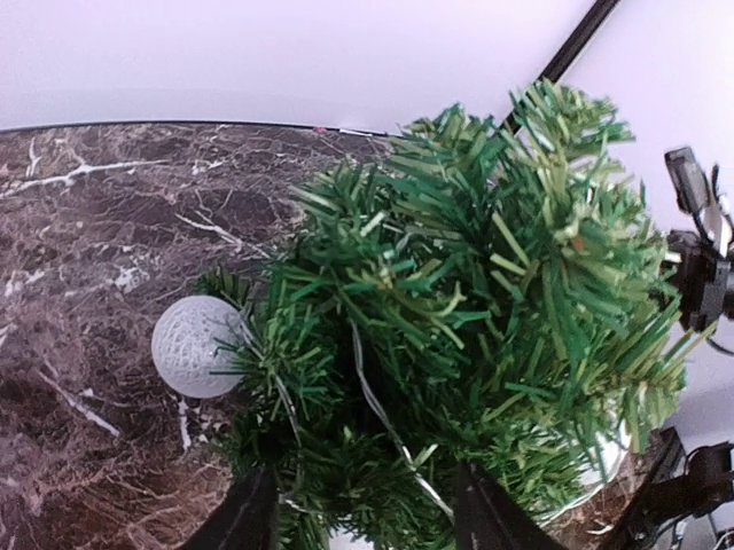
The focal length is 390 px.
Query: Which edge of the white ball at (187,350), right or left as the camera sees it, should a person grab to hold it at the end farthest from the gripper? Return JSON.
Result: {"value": "left"}
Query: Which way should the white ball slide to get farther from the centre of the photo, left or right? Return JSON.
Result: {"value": "left"}
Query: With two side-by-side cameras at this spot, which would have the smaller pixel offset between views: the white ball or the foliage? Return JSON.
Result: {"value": "the white ball"}
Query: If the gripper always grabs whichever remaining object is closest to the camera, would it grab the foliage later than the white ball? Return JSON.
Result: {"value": "no"}
